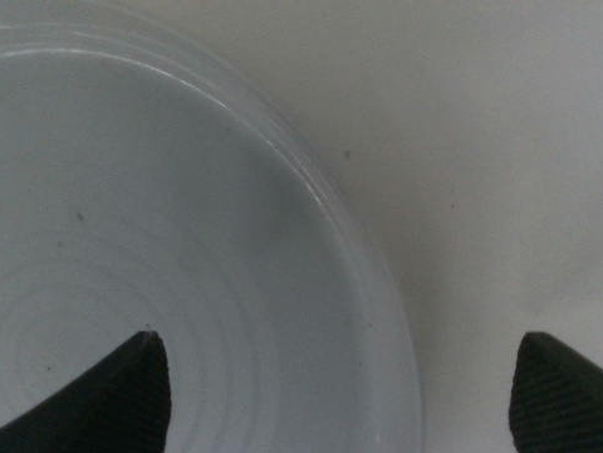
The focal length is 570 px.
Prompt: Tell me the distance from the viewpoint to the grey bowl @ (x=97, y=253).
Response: That's 0.15 m.

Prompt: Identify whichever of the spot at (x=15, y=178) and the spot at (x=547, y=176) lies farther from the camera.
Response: The more distant is the spot at (x=15, y=178).

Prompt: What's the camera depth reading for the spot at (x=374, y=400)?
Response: The depth is 0.14 m.

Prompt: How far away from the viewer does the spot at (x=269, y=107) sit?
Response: It's 0.13 m away.

